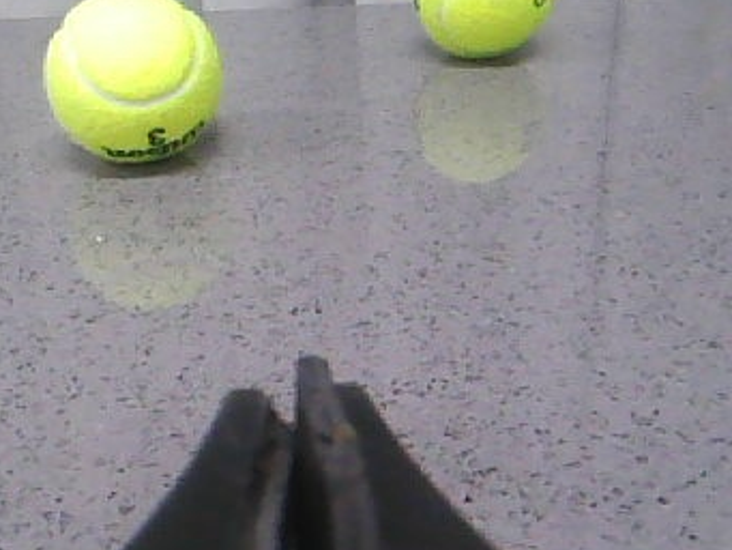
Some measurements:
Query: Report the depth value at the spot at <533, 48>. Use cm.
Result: 55.7 centimeters
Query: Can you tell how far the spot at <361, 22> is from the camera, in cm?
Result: 62.2 centimeters
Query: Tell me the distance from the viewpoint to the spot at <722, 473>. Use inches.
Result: 9.7 inches
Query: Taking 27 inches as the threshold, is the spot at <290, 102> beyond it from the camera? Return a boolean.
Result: False
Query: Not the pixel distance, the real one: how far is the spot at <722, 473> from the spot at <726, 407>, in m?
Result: 0.027 meters
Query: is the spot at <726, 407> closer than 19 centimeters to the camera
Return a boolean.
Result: False
